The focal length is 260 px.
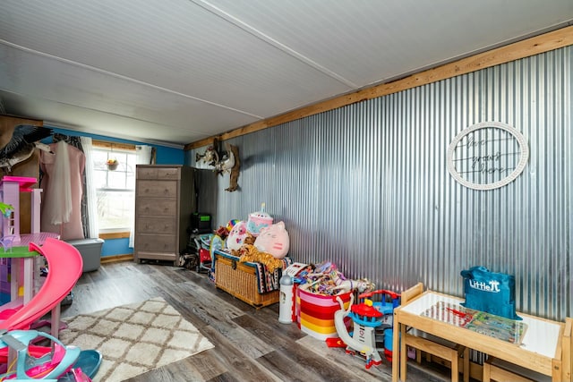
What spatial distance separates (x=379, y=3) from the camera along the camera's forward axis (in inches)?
58.7

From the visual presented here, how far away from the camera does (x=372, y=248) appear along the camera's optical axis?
102 inches

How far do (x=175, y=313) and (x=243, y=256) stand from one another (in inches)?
36.9

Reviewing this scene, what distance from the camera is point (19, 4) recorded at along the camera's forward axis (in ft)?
5.06

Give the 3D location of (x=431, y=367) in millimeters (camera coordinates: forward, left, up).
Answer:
(2041, -1123, -1361)

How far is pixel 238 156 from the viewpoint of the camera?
4355 mm

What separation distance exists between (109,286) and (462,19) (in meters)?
4.76

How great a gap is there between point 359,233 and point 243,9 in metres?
2.14

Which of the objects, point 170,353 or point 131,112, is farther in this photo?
point 131,112

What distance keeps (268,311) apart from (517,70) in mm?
3084

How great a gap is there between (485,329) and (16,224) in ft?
11.7

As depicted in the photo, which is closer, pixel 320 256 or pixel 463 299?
pixel 463 299

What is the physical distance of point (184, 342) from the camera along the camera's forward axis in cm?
233

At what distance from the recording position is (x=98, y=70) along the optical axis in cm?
237

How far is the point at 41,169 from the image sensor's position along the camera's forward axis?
4.17 m

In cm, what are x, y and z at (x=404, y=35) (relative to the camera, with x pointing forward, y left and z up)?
(179, -80, 105)

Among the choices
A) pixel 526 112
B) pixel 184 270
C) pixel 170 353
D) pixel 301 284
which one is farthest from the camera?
pixel 184 270

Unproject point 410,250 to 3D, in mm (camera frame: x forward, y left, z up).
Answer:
(2312, -1084, -517)

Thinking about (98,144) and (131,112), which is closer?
(131,112)

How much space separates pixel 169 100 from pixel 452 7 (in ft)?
9.33

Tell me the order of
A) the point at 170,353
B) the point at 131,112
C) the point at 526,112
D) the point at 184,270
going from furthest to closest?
the point at 184,270, the point at 131,112, the point at 170,353, the point at 526,112

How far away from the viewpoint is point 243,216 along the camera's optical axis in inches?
169

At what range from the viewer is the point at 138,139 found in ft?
17.4
